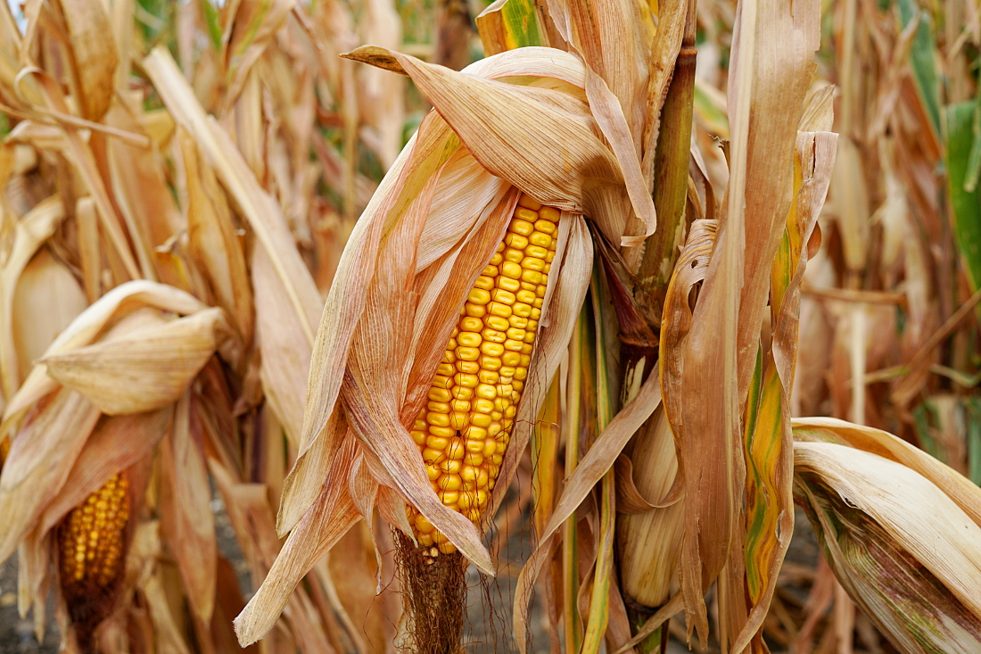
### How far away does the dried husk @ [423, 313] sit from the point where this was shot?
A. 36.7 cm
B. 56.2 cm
A. 36.7 cm

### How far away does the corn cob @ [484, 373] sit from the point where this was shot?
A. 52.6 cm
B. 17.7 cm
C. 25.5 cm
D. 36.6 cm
D. 36.6 cm

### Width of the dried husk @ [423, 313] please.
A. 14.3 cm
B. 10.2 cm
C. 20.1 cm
A. 14.3 cm

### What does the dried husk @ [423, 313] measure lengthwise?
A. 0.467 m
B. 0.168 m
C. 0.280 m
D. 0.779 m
C. 0.280 m

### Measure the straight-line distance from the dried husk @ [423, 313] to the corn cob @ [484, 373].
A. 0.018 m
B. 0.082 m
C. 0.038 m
C. 0.038 m

